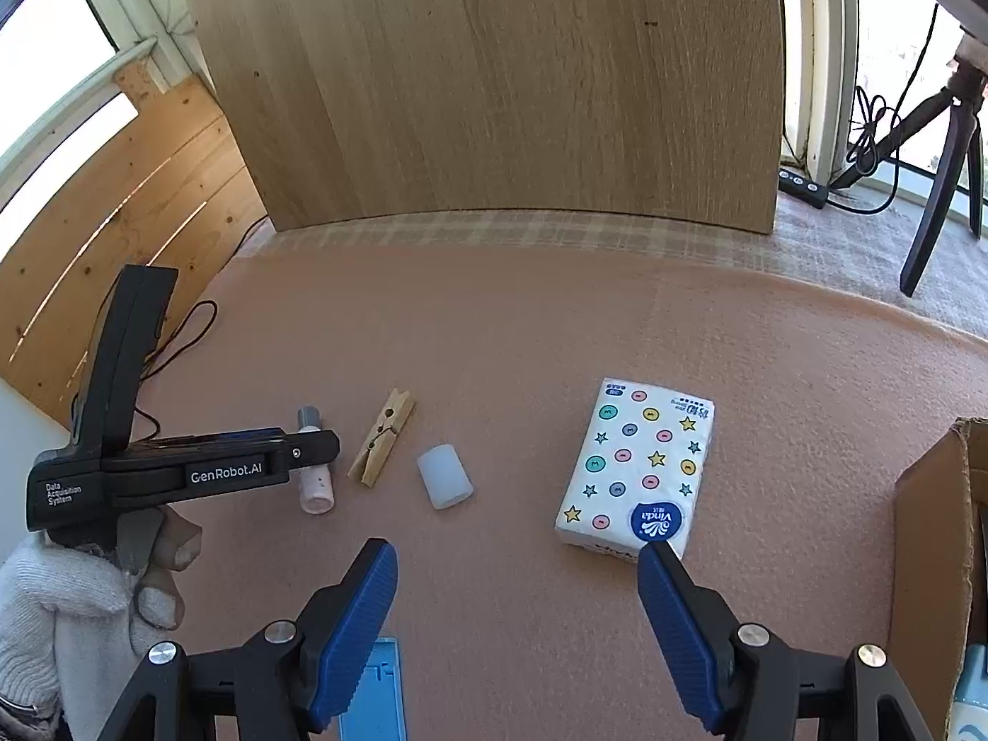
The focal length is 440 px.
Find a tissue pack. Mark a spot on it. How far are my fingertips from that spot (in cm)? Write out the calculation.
Where the fingertips would meet: at (519, 552), depth ≈ 12.9 cm
Tissue pack: at (638, 466), depth ≈ 17.4 cm
Ahead = object depth − fingertip depth = 17.4 − 12.9 = 4.5 cm
Right of the fingertips ≈ 4.9 cm
Down from the fingertips ≈ -2.3 cm
Straight-line distance = √(ahead² + right² + down²) = √(4.5² + 4.9² + (-2.3)²) = 7.0 cm
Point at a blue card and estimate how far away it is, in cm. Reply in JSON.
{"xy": [376, 720], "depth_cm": 16.9}
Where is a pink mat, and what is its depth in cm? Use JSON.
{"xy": [655, 310], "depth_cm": 24.5}
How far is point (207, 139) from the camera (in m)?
0.378
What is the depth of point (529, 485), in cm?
21.4
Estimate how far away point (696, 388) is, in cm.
21.5
